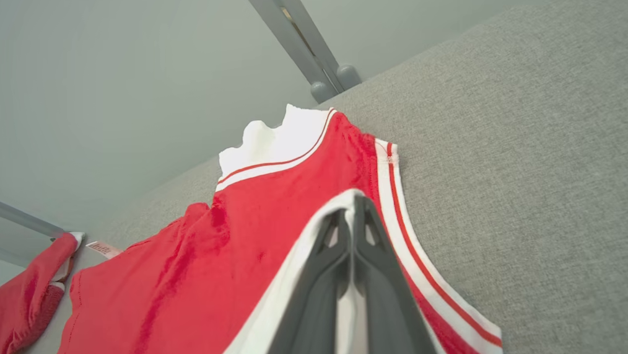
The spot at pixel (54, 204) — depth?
94.3 cm
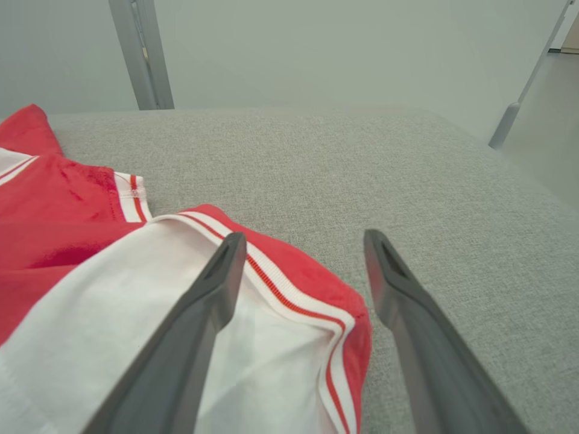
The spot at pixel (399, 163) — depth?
29.1 cm
